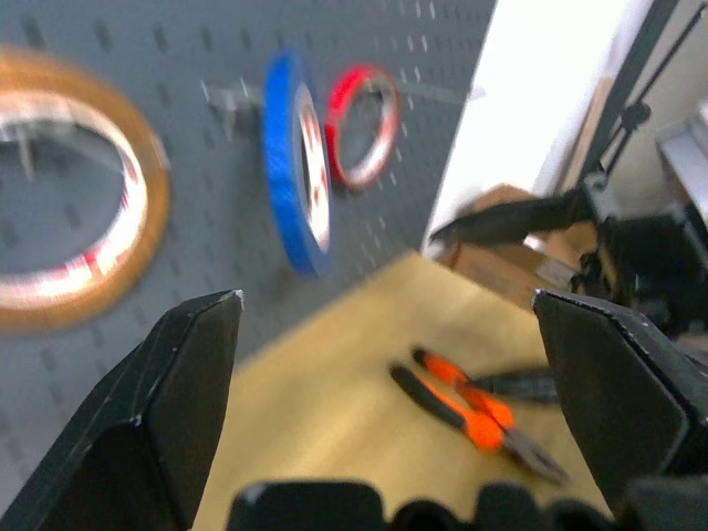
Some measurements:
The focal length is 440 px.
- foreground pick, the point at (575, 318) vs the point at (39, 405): The point at (575, 318)
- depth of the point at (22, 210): 17.8 centimeters
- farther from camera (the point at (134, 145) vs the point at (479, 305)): The point at (479, 305)
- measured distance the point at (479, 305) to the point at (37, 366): 39.9 centimeters
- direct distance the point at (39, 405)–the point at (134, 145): 15.0 centimeters
